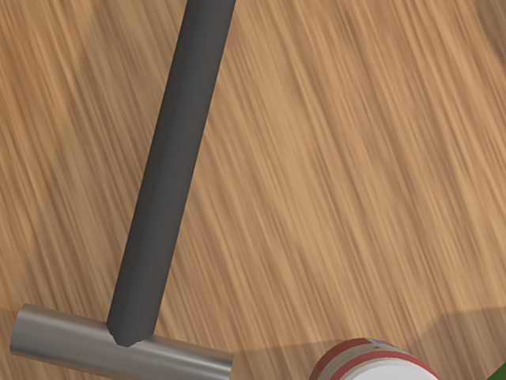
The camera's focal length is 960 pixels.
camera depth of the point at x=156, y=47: 513 mm
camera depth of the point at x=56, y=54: 512 mm
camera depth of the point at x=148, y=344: 477 mm
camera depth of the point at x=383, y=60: 512 mm
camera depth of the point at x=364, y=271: 503 mm
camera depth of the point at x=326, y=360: 467 mm
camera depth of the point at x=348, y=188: 507 mm
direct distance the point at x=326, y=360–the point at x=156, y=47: 188 mm
